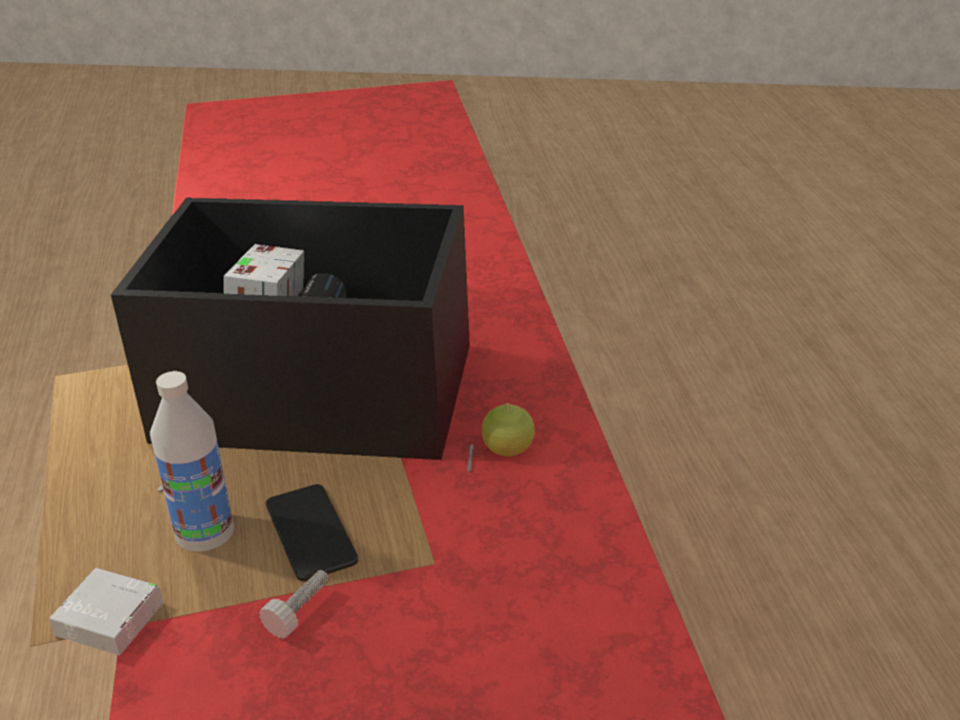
The bolt seen at <285, 612> appears at a camera distance of four feet.
The bottle seen at <190, 468> sits four feet from the camera.
The distance from the camera to the phone seen at <311, 532> comes out to four feet.
The depth of point <186, 94> is sixteen feet.
The nearer to the camera, of the box seen at <106, 611> and point <315, 257>, is the box seen at <106, 611>.
Of point <950, 670> and point <375, 359>, the one farther from the camera is point <950, 670>.
